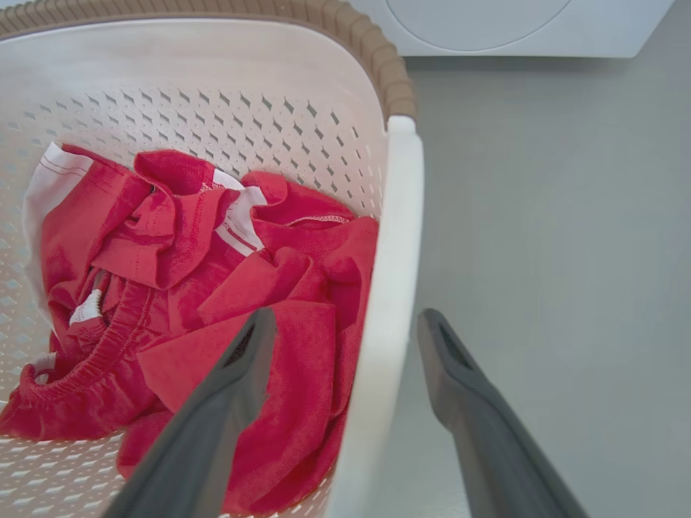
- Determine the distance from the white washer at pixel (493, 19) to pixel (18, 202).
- 33.5 cm
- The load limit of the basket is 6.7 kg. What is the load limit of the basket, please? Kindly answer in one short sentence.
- The basket's load limit is 6.7 kg.
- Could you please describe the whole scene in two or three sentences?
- A pale basket with perforated sides and a tan, rope-like rim holds a bundle of red fabric with white trim. Two dark gripper fingers reach in from the bottom, one on each side of the basket's wall. Part of a white object with a curved outline on its face is visible at the top, above a plain grey floor.
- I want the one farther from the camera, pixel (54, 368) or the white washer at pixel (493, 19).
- the white washer at pixel (493, 19)
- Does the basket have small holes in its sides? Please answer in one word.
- Yes
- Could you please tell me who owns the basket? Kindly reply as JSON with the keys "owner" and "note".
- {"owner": null, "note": "The photo does not show who owns the basket, so I can't tell."}
